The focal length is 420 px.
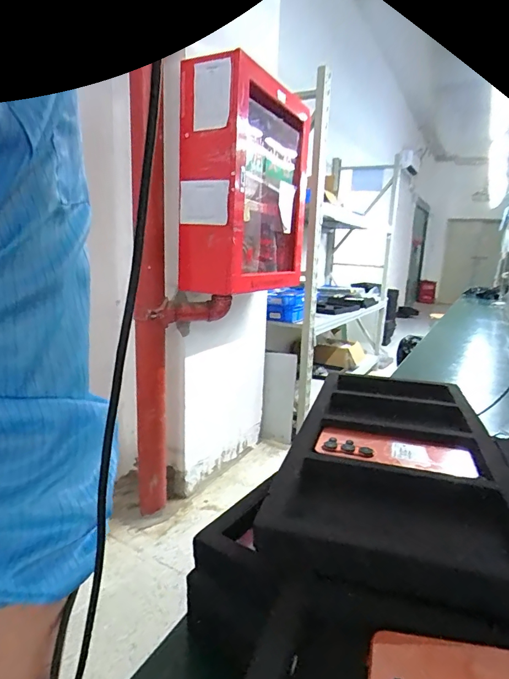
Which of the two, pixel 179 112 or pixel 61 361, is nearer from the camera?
pixel 61 361

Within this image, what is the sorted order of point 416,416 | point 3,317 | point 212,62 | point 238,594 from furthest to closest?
point 212,62 → point 416,416 → point 238,594 → point 3,317

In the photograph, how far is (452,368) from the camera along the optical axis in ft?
5.884

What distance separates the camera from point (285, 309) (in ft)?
8.031

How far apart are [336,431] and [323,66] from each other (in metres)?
1.976

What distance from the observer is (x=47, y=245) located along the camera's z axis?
0.817 feet

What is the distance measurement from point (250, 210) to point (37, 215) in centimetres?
162.4

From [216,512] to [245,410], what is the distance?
667mm

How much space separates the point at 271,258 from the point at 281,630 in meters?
1.680

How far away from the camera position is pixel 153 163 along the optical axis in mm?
1531

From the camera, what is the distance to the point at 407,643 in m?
0.273

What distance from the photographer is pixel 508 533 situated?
0.330 meters

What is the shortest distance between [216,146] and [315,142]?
2.804ft

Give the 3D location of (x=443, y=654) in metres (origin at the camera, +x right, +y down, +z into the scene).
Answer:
(0.119, 0.198, 0.263)

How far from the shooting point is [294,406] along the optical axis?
2.458 meters

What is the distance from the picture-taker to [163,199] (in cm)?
153.6

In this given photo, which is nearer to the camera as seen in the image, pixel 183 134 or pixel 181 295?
pixel 183 134

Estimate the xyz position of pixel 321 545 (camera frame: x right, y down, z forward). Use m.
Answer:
(0.052, 0.160, 0.325)

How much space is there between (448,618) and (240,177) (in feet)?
4.531

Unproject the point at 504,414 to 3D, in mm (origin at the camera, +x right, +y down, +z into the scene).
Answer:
(600, 179, 1004)

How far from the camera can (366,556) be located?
318 millimetres

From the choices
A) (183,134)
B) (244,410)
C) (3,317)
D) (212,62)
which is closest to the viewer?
(3,317)
